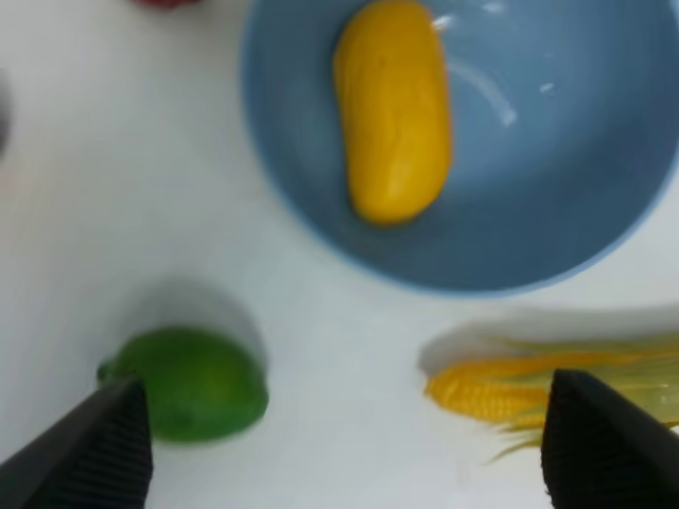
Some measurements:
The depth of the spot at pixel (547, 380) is 312 mm.
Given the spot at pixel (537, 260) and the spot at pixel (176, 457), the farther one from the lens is the spot at pixel (176, 457).
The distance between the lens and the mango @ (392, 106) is 283 mm.
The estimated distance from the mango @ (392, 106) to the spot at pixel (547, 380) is 151 mm.
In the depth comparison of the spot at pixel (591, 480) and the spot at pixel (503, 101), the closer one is the spot at pixel (591, 480).
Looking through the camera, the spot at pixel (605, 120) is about 311 mm away.
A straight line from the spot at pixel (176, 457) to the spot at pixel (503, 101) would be 259 mm long.
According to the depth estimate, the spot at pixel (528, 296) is 344 mm from the camera.
